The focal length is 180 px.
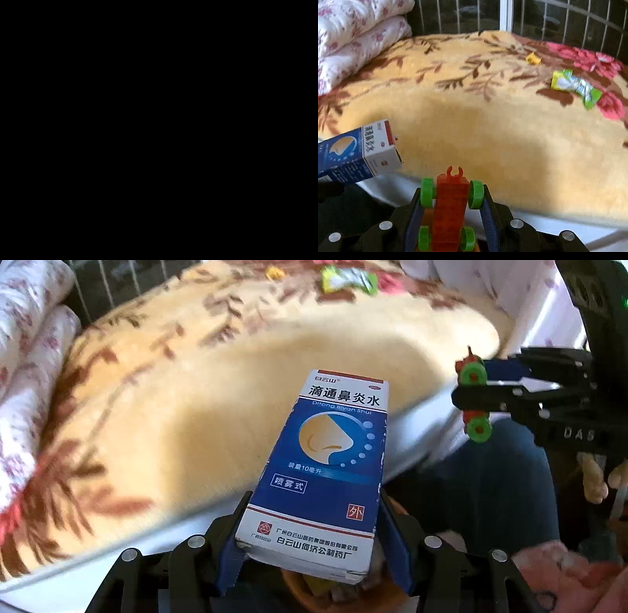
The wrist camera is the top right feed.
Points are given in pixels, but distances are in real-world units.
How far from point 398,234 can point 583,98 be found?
0.451 metres

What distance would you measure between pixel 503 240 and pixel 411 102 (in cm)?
28.8

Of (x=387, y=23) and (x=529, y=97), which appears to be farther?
(x=387, y=23)

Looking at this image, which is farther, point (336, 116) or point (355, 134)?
point (336, 116)

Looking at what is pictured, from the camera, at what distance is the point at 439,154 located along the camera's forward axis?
0.749 ft

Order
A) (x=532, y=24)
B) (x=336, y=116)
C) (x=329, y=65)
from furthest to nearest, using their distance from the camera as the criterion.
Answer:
(x=532, y=24)
(x=329, y=65)
(x=336, y=116)

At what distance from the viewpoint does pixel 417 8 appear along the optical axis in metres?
0.797

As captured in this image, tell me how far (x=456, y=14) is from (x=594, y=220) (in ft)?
3.210

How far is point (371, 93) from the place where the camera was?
337mm

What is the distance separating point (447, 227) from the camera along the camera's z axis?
0.113m

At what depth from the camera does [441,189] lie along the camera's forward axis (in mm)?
109

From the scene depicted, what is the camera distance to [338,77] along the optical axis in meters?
0.378

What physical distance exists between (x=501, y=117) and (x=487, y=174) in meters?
0.099

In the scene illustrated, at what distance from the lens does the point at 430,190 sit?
0.101m

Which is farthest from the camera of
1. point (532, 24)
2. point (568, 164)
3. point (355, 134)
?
point (532, 24)

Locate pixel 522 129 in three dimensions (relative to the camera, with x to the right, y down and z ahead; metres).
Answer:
(0.073, 0.004, 0.253)

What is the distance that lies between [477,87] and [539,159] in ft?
0.753

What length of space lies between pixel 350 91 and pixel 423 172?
1.000ft

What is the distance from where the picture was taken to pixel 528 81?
16.49 inches

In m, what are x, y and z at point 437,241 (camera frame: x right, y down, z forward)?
(-0.026, 0.089, 0.113)

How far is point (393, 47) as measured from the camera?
59.6cm

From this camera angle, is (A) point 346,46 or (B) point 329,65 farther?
(A) point 346,46

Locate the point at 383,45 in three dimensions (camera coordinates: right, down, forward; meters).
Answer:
(-0.321, -0.316, 0.542)
